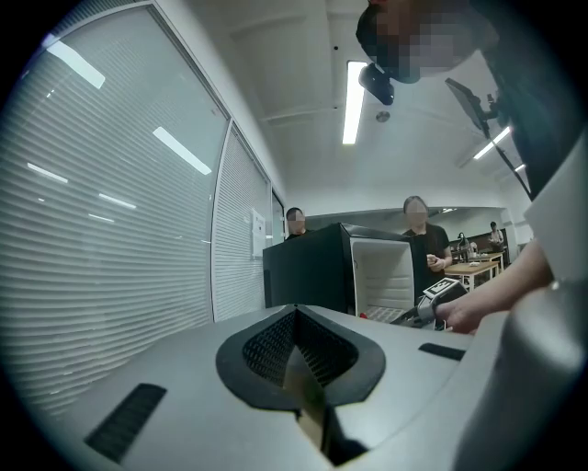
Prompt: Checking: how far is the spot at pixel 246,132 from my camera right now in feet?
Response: 4.1 ft

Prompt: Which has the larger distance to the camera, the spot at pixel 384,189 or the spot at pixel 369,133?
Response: the spot at pixel 384,189

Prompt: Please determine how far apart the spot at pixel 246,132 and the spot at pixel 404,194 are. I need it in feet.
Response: 10.9 ft

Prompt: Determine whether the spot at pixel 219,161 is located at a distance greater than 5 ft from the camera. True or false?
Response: false

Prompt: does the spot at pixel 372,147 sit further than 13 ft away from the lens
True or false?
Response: false

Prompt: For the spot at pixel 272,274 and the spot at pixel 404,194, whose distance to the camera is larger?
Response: the spot at pixel 404,194

